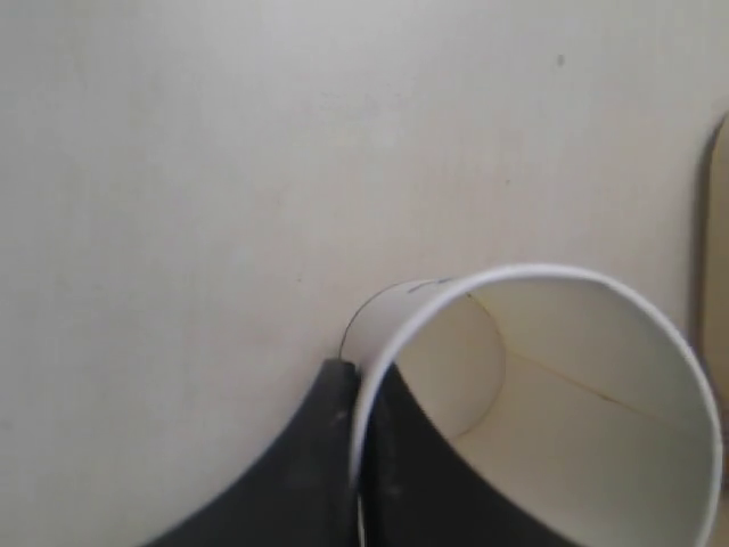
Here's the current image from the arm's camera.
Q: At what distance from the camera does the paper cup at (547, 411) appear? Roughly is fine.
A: About 17 cm
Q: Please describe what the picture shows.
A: A close-up view from above shows a white cup with its rim between dark gripper fingers, over a pale surface with a tan object at the right edge.
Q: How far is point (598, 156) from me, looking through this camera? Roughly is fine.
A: About 23 cm
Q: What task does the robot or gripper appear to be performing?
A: Grasping a cup by its rim
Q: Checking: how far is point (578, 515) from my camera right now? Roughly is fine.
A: About 14 cm
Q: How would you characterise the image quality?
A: Somewhat blurry, with soft, dim lighting
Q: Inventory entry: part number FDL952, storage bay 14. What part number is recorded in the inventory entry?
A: FDL952
